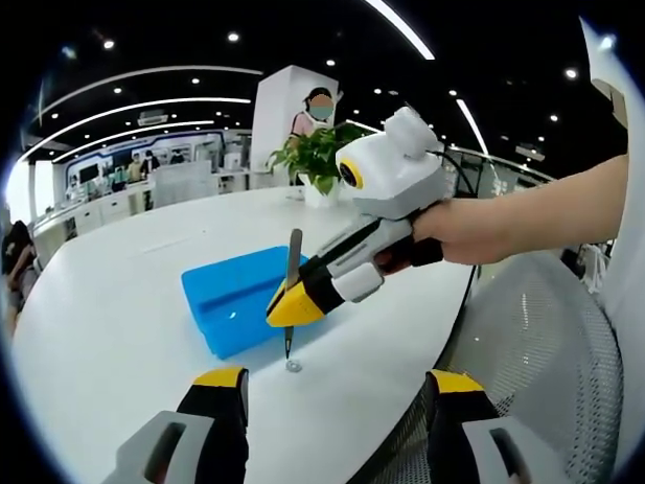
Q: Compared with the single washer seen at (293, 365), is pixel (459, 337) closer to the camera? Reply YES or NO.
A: NO.
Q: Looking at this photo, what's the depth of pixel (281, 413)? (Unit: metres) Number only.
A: 0.143
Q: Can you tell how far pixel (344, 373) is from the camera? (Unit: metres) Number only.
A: 0.188
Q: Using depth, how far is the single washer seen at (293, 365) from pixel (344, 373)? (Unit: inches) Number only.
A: 2.1
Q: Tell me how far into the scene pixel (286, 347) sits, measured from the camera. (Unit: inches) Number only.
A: 7.4
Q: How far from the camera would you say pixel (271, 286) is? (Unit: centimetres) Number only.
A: 32.4
